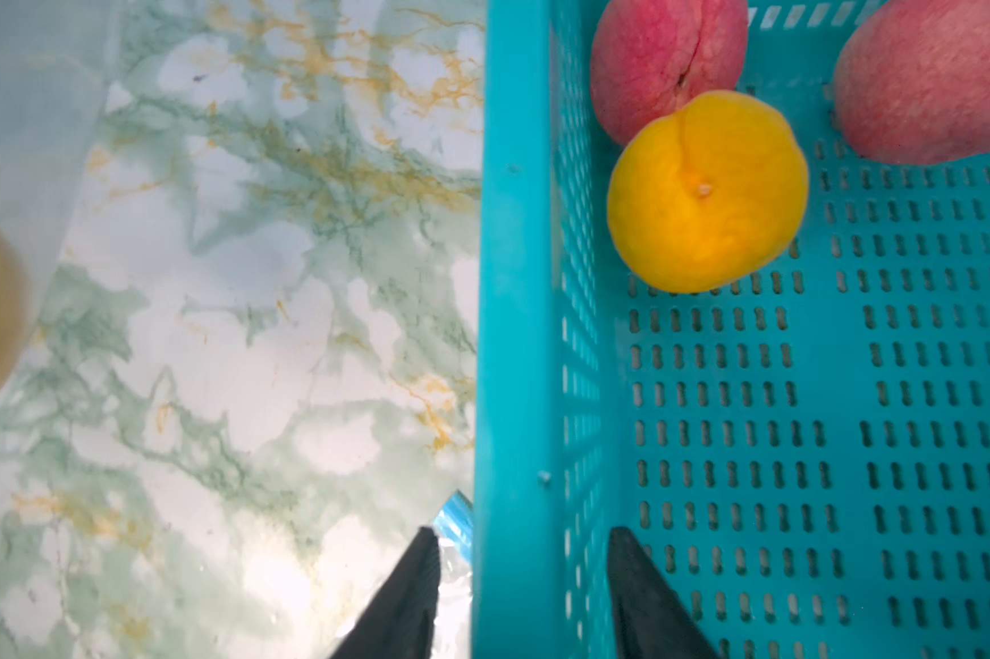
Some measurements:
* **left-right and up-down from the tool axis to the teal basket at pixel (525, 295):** 0.002 metres right, then 0.059 metres up.
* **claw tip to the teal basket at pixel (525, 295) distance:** 0.060 metres.
